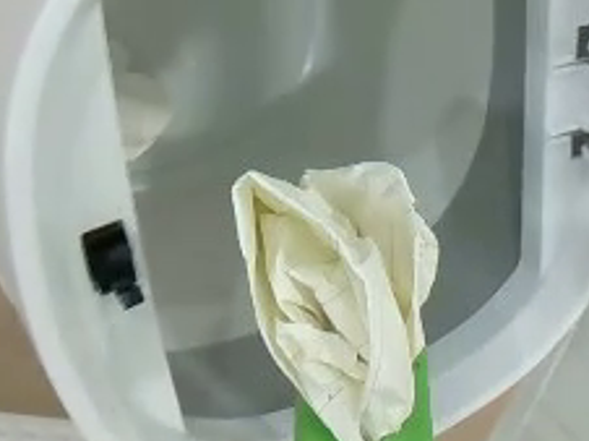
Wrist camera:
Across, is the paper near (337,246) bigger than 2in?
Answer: No
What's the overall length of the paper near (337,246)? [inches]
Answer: 1.5in
